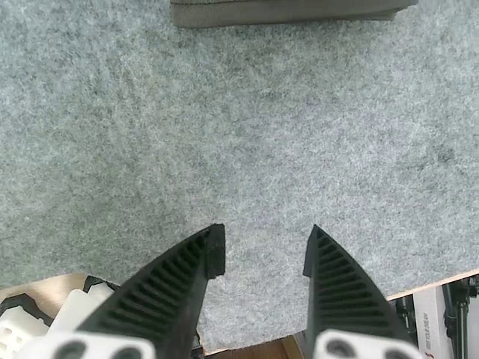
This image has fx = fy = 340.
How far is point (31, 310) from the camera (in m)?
0.220
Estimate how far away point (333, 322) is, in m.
0.084
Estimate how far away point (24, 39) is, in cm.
18.4
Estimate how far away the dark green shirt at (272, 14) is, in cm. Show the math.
Actual size ~ 12.9 cm
Opposite edges: (171, 14), (395, 14)
Size in pixels = 395 - 171 = 224 px
Depth = focal length * actual size / size in pixels = 340 * 12.9 / 224 = 19.6 cm
